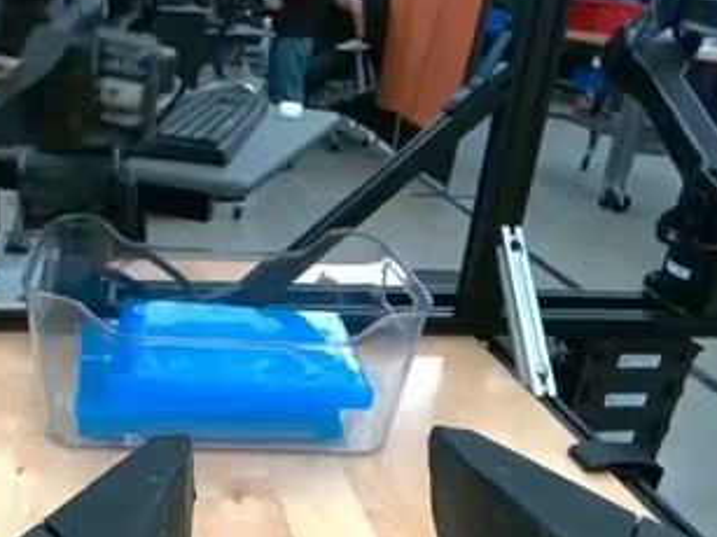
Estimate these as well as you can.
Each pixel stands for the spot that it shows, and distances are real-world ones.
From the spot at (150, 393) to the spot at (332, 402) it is 0.116 meters.
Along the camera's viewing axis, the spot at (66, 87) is 0.350 meters out.
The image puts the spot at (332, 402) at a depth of 0.485 meters.
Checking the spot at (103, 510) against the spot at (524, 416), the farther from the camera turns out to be the spot at (524, 416).
